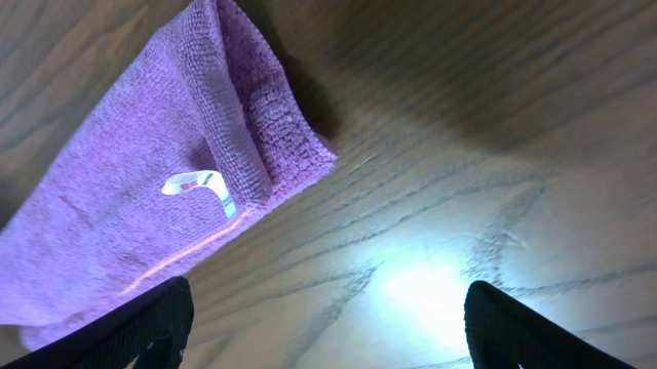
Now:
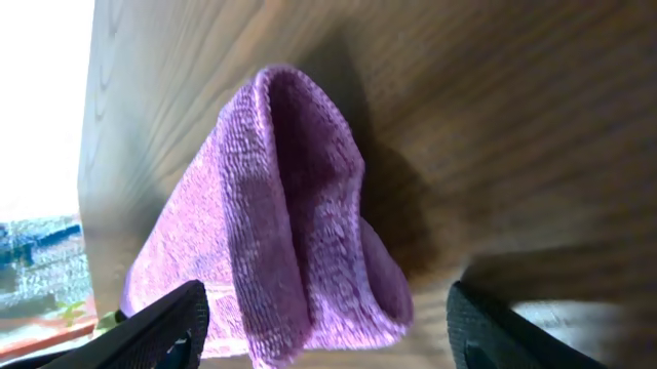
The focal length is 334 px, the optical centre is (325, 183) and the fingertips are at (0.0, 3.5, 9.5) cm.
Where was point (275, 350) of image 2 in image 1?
[258, 193]
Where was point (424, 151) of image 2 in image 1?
[322, 55]
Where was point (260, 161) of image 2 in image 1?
[217, 63]
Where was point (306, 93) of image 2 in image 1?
[233, 17]
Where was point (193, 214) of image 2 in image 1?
[110, 149]
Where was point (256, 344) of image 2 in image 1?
[243, 191]
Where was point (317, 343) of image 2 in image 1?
[277, 194]
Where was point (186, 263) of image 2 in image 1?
[102, 207]
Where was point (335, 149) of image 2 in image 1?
[259, 60]
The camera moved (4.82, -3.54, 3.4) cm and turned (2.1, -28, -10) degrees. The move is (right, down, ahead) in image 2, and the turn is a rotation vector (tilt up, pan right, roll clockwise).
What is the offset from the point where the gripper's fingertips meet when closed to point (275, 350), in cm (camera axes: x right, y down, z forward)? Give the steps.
In image 1: (258, 193)
Lens distortion: small
With the camera's turn undone = (258, 193) rotated by (-2.1, 28, 10) degrees = (422, 208)
Parallax in x = 422 - 275 = 147 px
Pixels from centre = 422 - 325 = 97 px
Depth = (focal length * move right - pixels from centre * move ahead) / parallax = (334 * 4.82 - 97 * 3.4) / 147 = (1609.88 - 329.8) / 147 = 1280.08 / 147 = 8.7 cm
Right of the camera = (x - centre x) * depth / focal length = (275 - 325) * 8.7 / 334 = -1.3 cm
Down from the camera = (y - centre y) * depth / focal length = (350 - 183) * 8.7 / 334 = 4.3 cm
From the fingertips = (right, down, depth) - fingertips = (-1.3, 4.3, 8.7) - (0.0, 3.5, 9.5) = (-1.3, 0.8, -0.8) cm
Between the fingers? yes
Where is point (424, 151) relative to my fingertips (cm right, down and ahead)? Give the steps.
In image 1: (322, 55)
Lens distortion: small
With the camera's turn undone = (322, 55) rotated by (-2.1, 28, 10) degrees = (523, 69)
Parallax in x = 523 - 424 = 99 px
Pixels from centre = 523 - 325 = 198 px
Depth = (focal length * move right - pixels from centre * move ahead) / parallax = (334 * 4.82 - 198 * 3.4) / 99 = (1609.88 - 673.2) / 99 = 936.68 / 99 = 9.5 cm
Right of the camera = (x - centre x) * depth / focal length = (424 - 325) * 9.5 / 334 = 2.8 cm
Down from the camera = (y - centre y) * depth / focal length = (151 - 183) * 9.5 / 334 = -0.9 cm
From the fingertips = (right, down, depth) - fingertips = (2.8, -0.9, 9.5) - (0.0, 3.5, 9.5) = (2.8, -4.4, 0.0) cm
Between the fingers? no
